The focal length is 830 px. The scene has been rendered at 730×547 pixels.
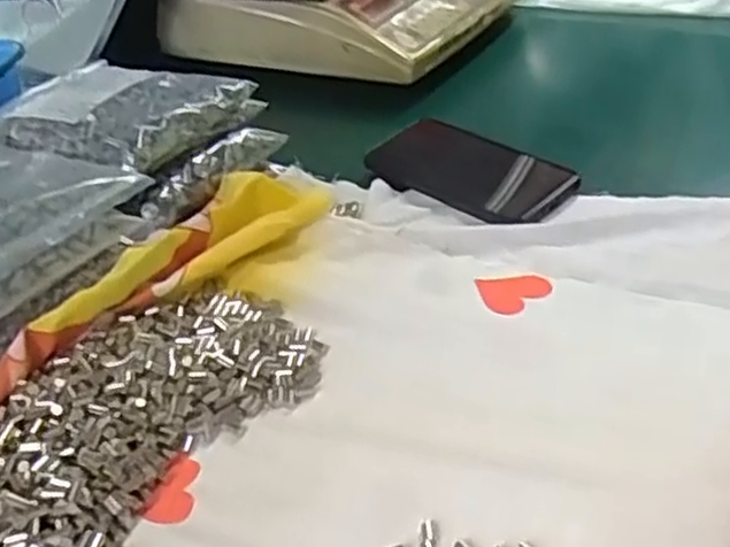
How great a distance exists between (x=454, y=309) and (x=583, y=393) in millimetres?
102

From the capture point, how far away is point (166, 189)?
57.2cm

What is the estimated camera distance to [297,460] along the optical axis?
1.379 feet

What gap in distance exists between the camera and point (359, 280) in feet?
1.759

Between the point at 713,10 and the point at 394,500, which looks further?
the point at 713,10

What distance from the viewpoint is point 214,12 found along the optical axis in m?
0.827

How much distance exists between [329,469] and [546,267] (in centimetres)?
19.7

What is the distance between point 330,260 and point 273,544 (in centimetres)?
22.0

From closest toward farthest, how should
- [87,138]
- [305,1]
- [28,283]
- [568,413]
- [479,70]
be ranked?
[568,413]
[28,283]
[87,138]
[305,1]
[479,70]

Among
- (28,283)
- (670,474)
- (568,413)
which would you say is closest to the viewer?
(670,474)

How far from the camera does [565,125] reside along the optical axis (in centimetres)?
95.3

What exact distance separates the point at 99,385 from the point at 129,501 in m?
0.073

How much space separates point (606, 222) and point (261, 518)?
29.4 cm

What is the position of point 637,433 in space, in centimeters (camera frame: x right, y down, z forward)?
(13.5, 8.0, 40.8)

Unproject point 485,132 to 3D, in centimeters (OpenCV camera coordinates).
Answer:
(14.0, -16.3, 94.6)

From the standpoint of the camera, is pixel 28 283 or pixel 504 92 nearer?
pixel 28 283

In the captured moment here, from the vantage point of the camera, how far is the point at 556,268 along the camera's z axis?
1.689 feet

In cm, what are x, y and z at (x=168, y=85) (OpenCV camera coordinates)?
(-14.3, -13.7, 60.6)

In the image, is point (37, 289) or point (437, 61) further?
point (437, 61)

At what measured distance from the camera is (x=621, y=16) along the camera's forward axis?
0.876 m

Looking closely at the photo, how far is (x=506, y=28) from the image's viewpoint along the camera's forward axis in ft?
3.036

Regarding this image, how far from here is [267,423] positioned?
44.8 centimetres

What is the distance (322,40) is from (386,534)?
53.4 cm
